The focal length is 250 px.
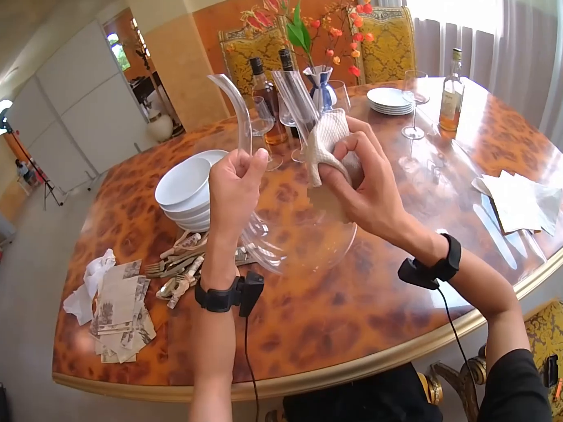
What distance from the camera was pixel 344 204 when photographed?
0.894ft

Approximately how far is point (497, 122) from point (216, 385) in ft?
3.91

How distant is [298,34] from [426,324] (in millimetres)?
759

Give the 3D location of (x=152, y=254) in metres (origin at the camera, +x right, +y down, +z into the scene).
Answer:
(-0.363, 0.118, 0.631)

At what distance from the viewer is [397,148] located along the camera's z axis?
0.68 metres

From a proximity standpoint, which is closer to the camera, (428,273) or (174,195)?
(428,273)

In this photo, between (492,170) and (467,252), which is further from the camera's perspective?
(492,170)

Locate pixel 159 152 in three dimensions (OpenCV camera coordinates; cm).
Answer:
(-56.3, -27.2, 104.2)

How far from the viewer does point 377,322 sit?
394 millimetres

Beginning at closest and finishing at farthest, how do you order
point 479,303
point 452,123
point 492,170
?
point 479,303
point 492,170
point 452,123

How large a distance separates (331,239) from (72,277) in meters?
0.91

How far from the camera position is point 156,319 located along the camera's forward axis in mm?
489

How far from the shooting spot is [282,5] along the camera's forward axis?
0.51 meters

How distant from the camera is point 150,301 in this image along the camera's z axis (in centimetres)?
52.4

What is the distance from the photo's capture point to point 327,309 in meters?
0.44

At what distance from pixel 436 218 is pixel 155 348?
700mm

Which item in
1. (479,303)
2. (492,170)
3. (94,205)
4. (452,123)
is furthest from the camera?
(94,205)

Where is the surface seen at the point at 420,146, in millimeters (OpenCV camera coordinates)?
(422, -202, 666)

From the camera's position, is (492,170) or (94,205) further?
(94,205)

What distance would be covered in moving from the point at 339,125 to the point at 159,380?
565 mm

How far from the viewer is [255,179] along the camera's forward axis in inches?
12.17

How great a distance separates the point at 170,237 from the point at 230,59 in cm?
133.9

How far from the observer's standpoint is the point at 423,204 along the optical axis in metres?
0.53
